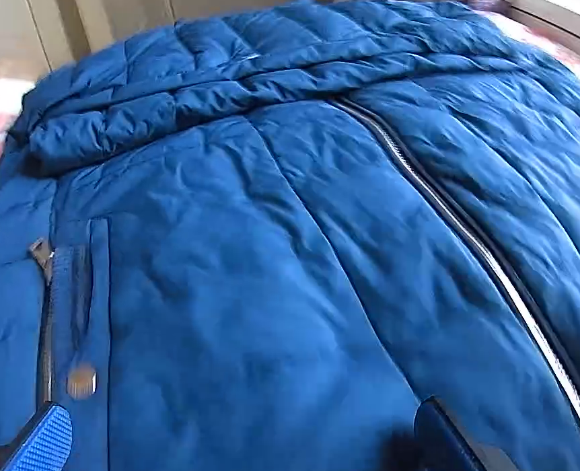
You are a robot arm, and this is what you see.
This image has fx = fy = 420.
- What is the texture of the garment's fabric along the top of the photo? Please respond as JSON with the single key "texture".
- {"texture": "puffy and quilted"}
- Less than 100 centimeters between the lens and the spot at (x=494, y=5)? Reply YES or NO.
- YES
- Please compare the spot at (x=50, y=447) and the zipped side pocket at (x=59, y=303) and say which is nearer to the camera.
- The spot at (x=50, y=447)
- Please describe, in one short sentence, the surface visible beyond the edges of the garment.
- The visible parts of the surface are pale with pinkish-red areas.
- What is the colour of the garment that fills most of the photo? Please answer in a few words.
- Deep blue
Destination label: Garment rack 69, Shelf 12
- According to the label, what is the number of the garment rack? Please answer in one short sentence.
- The garment rack is number 69.
